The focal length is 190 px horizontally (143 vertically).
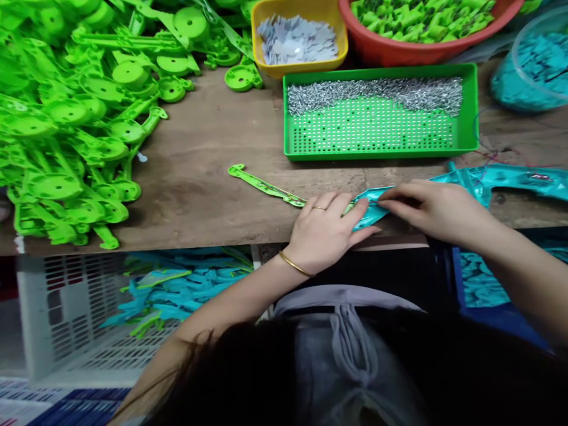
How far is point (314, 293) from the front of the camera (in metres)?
0.321

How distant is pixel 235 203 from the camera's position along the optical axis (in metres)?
0.300

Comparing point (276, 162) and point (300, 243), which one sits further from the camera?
point (276, 162)

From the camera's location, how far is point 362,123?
0.261 metres

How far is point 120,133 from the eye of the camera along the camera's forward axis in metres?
0.307

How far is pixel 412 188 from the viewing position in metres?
0.194

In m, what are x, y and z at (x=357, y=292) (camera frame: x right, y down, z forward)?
(0.117, 0.167, 0.293)

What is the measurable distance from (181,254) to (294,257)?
794mm

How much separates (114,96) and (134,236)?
0.272m

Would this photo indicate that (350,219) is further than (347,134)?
No

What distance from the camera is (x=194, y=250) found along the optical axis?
2.771 feet

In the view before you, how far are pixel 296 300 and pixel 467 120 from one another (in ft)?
1.421

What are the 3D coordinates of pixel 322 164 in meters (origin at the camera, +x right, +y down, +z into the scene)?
(0.059, -0.096, 0.278)

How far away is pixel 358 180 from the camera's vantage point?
27.1 cm

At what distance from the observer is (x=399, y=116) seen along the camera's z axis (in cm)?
25.3

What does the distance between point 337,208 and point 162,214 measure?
274 millimetres

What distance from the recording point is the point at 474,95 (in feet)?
0.706

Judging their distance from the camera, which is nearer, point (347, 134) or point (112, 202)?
point (347, 134)

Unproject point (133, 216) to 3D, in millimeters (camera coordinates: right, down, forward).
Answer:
(-240, 7, 333)

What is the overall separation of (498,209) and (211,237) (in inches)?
16.60

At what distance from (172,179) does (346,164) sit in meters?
0.273
